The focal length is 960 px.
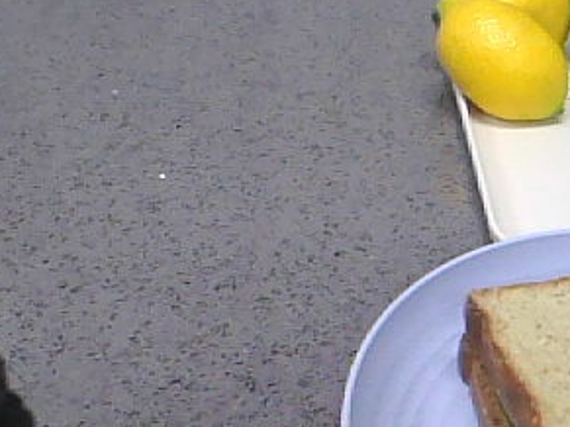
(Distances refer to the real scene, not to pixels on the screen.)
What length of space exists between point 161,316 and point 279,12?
1.093 feet

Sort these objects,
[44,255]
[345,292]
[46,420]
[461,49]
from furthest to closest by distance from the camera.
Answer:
[461,49] > [44,255] > [345,292] > [46,420]

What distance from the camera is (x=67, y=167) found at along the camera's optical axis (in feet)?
1.66

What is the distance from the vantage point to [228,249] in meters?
0.44

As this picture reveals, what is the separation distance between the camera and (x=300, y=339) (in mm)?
387

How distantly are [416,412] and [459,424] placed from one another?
1.6 centimetres

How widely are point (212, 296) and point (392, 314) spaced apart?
0.310 ft

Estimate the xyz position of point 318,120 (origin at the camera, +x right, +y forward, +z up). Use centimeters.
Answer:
(1.9, 54.2, 5.2)

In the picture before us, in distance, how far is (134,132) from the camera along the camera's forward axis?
536mm

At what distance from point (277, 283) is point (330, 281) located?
23 millimetres

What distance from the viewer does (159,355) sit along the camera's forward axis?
38.2 cm

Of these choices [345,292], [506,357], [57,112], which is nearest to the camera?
[506,357]

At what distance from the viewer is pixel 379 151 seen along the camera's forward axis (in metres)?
0.51

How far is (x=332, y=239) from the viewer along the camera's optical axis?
44.5 centimetres

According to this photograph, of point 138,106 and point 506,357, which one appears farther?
point 138,106

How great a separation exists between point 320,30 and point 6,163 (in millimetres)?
236

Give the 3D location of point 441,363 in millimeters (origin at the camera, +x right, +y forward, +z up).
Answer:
(59, 357, -57)

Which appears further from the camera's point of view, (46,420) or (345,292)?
(345,292)

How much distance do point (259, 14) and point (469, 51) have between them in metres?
0.20

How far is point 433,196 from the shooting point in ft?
1.55

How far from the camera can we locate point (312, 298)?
1.338ft

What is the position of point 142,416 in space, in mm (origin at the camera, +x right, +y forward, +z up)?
(-51, 355, -73)

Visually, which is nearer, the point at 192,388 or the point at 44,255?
the point at 192,388
